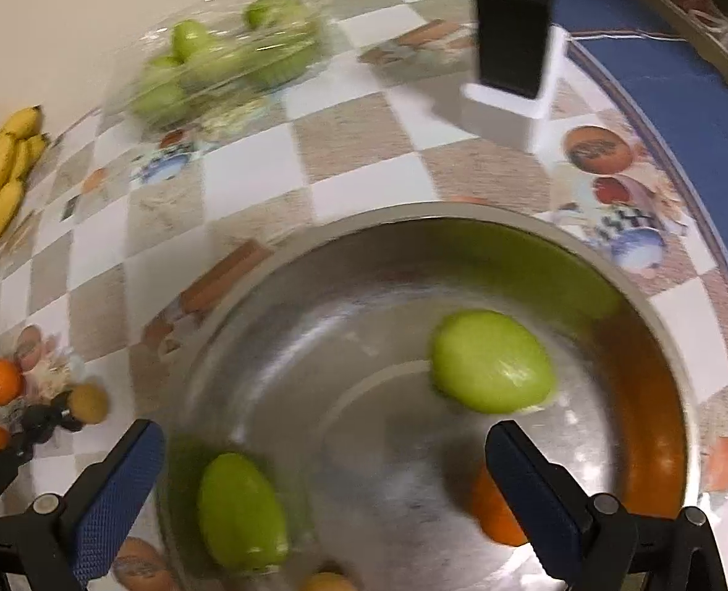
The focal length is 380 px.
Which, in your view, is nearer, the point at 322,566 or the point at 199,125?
the point at 322,566

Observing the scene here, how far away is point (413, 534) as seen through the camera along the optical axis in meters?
0.14

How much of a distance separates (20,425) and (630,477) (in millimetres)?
405

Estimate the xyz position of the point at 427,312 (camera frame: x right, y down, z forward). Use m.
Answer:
(0.029, 0.007, 0.172)

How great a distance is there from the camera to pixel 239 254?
0.20 m

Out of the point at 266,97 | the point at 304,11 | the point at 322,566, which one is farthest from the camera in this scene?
the point at 266,97

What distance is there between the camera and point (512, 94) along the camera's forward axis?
6.95 inches

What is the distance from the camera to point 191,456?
147 millimetres

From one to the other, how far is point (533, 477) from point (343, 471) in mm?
99

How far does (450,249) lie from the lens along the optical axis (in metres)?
0.16

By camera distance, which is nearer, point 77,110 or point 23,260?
point 23,260

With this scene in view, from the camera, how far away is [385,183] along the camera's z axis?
204 millimetres

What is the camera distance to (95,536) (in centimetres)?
5.2

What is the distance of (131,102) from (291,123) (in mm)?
130

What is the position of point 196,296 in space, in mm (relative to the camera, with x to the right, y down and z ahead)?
(-94, 0, 200)

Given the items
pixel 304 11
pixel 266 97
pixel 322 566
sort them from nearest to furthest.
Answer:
pixel 322 566
pixel 304 11
pixel 266 97

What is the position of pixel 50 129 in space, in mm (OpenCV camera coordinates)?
(-380, -218, 317)

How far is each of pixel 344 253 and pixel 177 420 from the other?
0.344ft

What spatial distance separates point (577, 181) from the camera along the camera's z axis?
18.4 cm

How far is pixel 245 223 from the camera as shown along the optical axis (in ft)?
0.69

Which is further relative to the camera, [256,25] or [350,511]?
[256,25]

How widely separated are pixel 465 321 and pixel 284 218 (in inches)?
4.71
